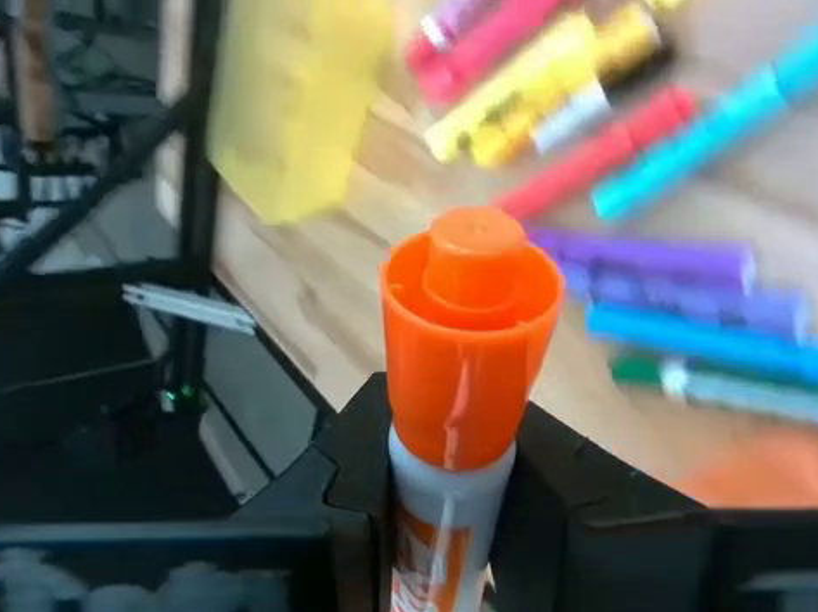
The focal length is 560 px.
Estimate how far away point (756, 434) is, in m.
0.265
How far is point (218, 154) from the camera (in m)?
0.498
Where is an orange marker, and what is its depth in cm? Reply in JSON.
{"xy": [469, 282], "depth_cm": 5.4}
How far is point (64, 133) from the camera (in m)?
1.520
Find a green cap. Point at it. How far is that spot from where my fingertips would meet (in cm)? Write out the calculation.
Where the fingertips would meet: at (440, 403), depth ~ 10.9 cm
Green cap: at (635, 369), depth ~ 29.2 cm
Ahead = object depth - fingertip depth = 29.2 - 10.9 = 18.3 cm
Right of the fingertips ~ 11.9 cm
Down from the fingertips ~ 1.4 cm
Total distance = sqrt(ahead**2 + right**2 + down**2) = sqrt(18.3**2 + 11.9**2 + 1.4**2) = 21.9 cm
